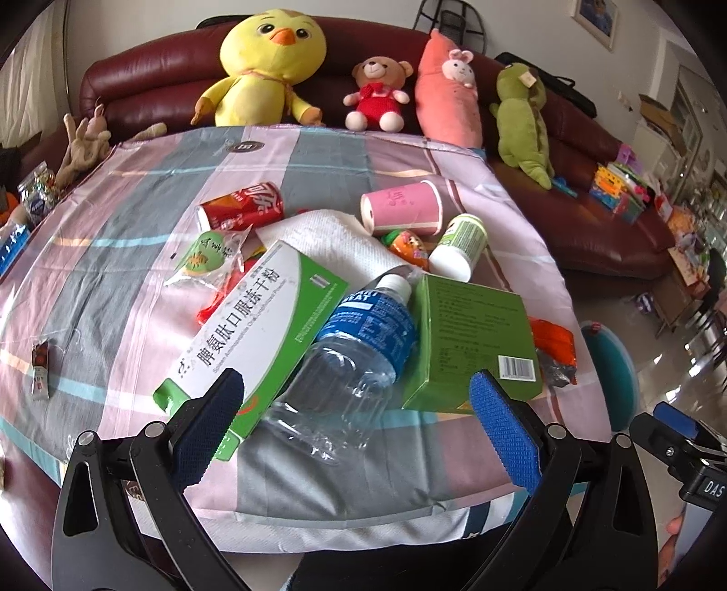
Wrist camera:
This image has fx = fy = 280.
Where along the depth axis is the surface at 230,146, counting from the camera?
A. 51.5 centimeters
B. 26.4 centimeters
A
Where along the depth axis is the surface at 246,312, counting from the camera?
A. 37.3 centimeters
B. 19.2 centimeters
B
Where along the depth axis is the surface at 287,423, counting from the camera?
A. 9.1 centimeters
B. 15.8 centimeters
B
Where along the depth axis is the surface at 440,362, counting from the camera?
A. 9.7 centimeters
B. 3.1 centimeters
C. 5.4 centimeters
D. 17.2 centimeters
D
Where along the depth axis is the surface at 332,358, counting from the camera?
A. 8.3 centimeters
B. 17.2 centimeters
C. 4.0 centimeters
B
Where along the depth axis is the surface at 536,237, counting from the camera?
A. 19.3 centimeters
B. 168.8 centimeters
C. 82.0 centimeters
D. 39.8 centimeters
D
